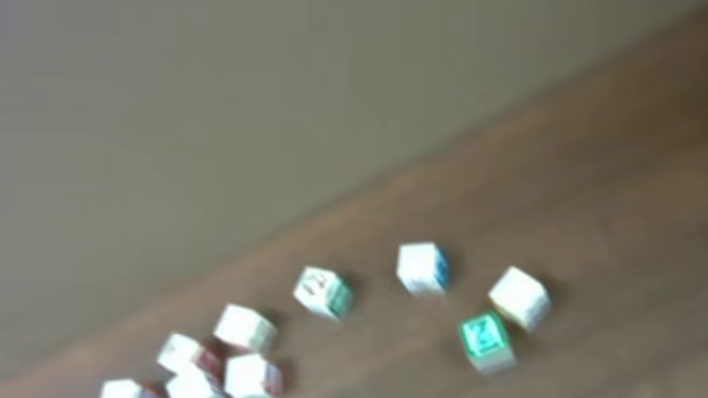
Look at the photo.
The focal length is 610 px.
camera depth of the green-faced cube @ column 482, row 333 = 0.454 m
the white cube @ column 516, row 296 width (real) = 0.043 m
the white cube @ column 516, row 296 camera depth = 0.463 m
